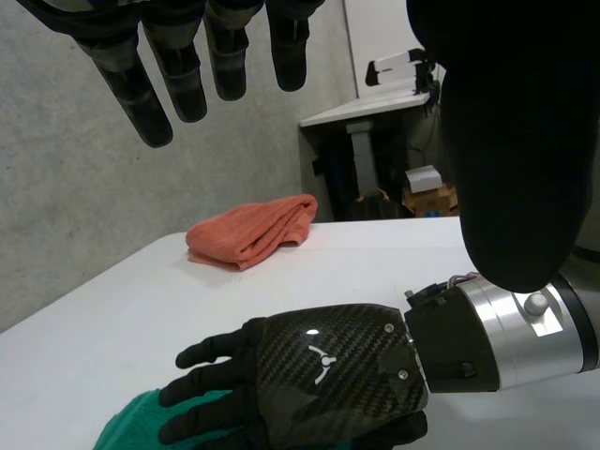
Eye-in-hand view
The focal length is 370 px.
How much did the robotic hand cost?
Can't tell from the photo.
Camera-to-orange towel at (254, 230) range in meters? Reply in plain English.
Roughly 0.661 metres from the viewpoint.
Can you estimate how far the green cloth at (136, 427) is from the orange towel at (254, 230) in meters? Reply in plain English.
About 0.394 metres apart.
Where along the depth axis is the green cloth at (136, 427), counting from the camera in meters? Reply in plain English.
0.307 metres from the camera.
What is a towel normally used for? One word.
Drying
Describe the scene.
A black robotic hand with a carbon-fibre-patterned back reaches over a green cloth on a white table, with a folded orange towel further back. Dark fingers belonging to the camera's own gripper hang into view from the top. Behind the table are a grey concrete-like wall and another white surface with boxes beneath it.
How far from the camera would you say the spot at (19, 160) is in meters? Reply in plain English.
0.676 metres from the camera.
